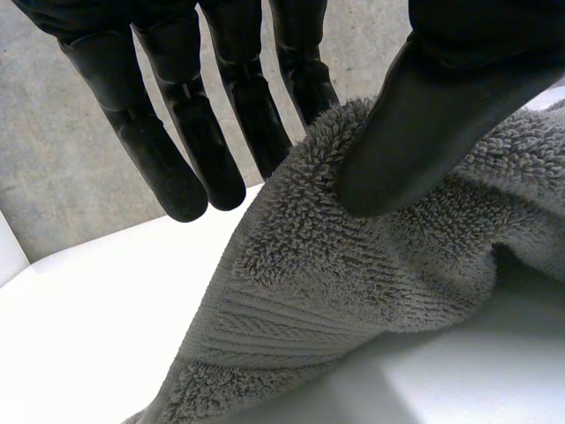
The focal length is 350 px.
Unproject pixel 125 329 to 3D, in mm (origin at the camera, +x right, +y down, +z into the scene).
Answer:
(-131, 95, 287)

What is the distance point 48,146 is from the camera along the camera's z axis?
0.61 metres

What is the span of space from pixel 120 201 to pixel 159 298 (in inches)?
15.85

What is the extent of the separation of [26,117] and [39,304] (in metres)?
0.37

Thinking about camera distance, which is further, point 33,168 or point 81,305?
point 33,168

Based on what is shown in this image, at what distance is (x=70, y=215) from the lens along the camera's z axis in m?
0.65

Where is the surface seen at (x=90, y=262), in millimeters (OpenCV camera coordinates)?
(-286, 71, 510)

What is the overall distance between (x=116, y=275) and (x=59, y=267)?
0.631 ft

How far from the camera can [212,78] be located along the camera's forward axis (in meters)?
0.65

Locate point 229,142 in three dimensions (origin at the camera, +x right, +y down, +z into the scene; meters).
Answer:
(-0.106, -0.143, 0.686)

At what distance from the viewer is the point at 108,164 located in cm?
64.2

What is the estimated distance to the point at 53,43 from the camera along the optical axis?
58.0 cm

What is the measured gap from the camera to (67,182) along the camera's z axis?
0.63 meters

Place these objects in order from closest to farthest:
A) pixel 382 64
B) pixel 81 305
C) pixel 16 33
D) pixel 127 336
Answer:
pixel 127 336
pixel 81 305
pixel 16 33
pixel 382 64

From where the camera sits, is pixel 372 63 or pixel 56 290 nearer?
pixel 56 290

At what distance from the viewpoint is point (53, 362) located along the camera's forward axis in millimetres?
268

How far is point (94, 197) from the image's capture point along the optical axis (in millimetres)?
650

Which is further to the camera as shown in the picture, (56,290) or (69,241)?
(69,241)

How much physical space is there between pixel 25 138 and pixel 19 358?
1.517 feet

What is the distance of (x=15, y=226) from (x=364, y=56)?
2.445ft

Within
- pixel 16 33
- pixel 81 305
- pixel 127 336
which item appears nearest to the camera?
pixel 127 336

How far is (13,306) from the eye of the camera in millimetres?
424

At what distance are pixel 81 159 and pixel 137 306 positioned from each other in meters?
0.43
